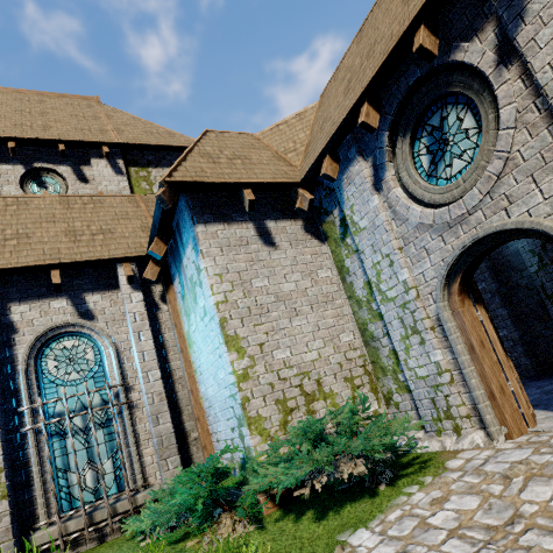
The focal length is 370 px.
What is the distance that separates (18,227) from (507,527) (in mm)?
11328

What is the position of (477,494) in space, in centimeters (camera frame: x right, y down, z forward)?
(234, 252, 399)

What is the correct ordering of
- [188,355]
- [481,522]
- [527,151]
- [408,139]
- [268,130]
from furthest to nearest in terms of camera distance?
[268,130] → [188,355] → [408,139] → [527,151] → [481,522]

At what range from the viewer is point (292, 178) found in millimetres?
8694

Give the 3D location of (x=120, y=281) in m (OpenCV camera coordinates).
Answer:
(-3.72, 0.15, 9.22)

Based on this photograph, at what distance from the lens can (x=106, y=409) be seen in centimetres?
838

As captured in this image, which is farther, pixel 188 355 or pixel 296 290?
pixel 188 355

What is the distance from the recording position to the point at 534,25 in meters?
4.31

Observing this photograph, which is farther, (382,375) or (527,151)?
(382,375)

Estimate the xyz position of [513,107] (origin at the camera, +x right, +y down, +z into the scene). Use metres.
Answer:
(2.97, -2.08, 4.64)

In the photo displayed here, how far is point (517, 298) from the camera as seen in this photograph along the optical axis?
10183 millimetres

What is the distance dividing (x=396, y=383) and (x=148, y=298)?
638 cm

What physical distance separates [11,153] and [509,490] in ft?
49.7

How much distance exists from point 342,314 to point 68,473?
260 inches

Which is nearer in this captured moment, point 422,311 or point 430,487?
point 430,487

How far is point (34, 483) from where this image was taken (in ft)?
24.0

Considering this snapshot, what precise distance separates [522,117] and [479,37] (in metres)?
1.29

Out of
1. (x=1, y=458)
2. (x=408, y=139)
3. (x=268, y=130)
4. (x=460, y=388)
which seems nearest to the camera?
(x=460, y=388)

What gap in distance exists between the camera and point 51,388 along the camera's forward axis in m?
8.18

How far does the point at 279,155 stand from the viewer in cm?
1001

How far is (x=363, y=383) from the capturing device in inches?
298

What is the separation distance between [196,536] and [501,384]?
18.0 feet

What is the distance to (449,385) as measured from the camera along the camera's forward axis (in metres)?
5.78
